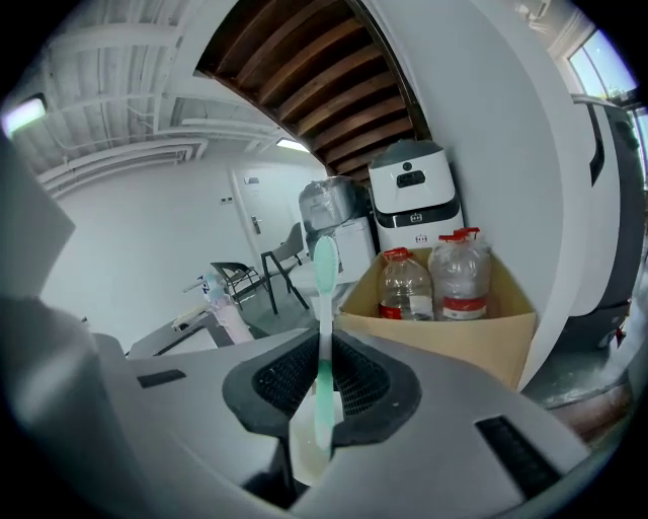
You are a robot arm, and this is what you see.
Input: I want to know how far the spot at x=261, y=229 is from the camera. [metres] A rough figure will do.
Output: ~2.59 m.
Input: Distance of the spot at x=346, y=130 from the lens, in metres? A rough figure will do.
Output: ~1.38 m.
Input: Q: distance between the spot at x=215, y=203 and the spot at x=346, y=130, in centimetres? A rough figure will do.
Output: ~208 cm.
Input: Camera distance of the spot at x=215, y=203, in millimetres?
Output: ~1976 mm.
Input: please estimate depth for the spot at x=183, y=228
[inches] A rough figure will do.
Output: ~65 in.
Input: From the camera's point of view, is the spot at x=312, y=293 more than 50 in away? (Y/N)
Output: N.
